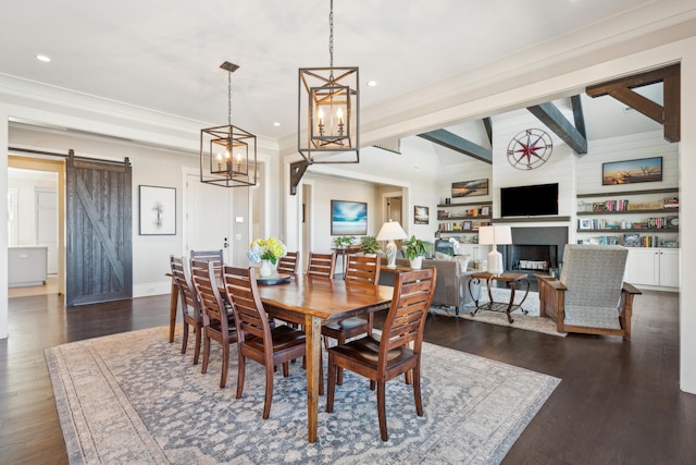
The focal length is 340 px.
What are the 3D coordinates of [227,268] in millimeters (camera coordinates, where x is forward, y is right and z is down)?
(2172, -767, 229)

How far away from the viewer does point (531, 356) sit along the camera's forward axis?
3.04m

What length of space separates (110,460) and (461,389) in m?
2.10

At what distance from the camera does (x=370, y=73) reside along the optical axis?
3.51 meters

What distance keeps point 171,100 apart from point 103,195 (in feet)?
7.62

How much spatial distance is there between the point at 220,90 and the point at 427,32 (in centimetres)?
241

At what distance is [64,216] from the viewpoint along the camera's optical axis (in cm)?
523

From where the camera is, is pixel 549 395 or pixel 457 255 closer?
pixel 549 395

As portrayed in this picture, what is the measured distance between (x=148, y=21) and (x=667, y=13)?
12.5 feet

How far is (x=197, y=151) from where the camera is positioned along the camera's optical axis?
5.32m

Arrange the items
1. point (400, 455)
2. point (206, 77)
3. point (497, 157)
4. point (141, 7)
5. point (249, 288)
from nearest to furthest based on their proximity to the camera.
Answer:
point (400, 455) < point (249, 288) < point (141, 7) < point (206, 77) < point (497, 157)

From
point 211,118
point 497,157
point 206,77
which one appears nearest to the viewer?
point 206,77

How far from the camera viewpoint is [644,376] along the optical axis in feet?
8.63

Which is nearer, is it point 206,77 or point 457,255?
point 206,77

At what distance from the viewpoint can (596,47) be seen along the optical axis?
8.96 ft

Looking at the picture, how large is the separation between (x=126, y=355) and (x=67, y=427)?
1.19 m

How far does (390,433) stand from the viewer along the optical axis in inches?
73.8

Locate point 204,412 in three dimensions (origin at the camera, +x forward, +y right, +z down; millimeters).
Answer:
(2113, -888, 1115)

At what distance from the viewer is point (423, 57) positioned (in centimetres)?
318

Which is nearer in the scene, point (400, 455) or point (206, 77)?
point (400, 455)

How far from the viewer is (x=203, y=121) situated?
16.3 feet

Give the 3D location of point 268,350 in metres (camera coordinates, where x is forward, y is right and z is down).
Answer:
(2.02, -0.48, 0.70)

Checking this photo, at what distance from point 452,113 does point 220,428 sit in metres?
3.45
